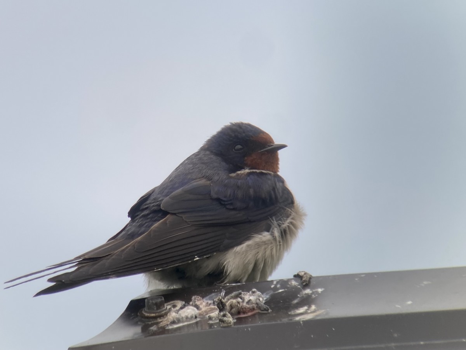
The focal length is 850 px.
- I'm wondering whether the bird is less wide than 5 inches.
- yes
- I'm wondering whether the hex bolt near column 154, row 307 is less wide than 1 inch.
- yes
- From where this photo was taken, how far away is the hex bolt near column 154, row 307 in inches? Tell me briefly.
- Maybe 13.6 inches.
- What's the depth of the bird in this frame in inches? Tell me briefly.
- Estimated at 17.0 inches.
